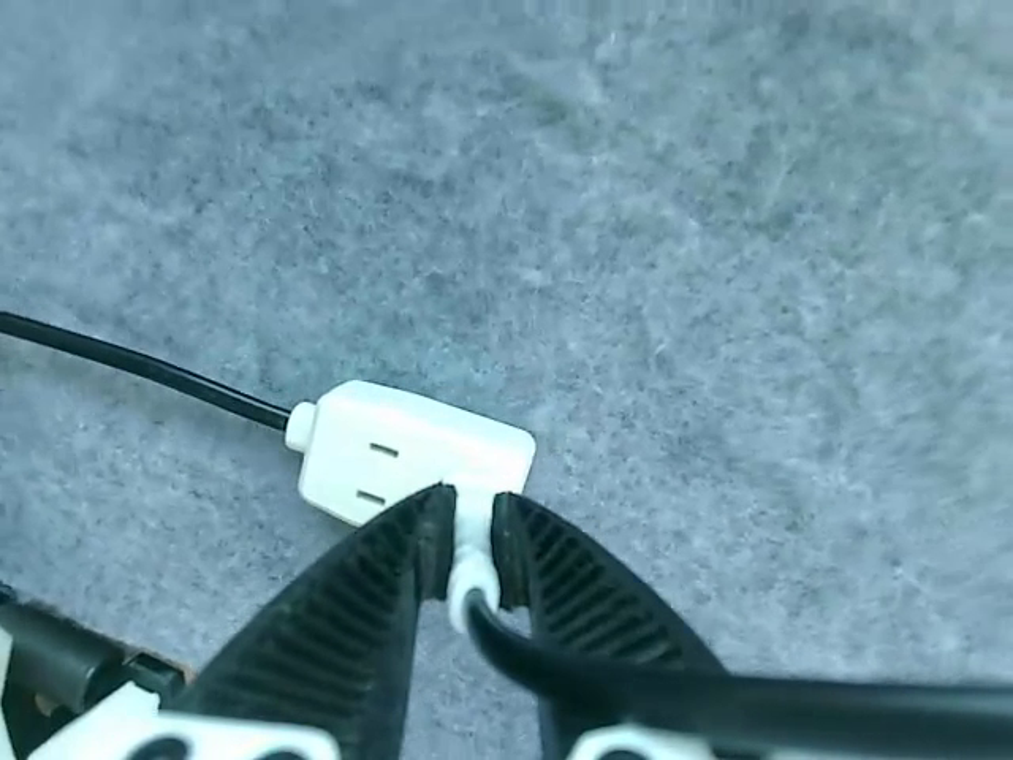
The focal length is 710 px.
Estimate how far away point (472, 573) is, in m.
0.12
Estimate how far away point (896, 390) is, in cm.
15.5
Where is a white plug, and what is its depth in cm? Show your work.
Location: (377, 444)
Opposite edges: (303, 463), (501, 423)
Apparent size = sqrt((501 - 303)**2 + (463 - 423)**2) = 202 px
True size ~ 4.7 cm
Distance = focal length * true size / apparent size = 710 * 4.7 / 202 = 16.5 cm
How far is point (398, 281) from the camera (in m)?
0.17
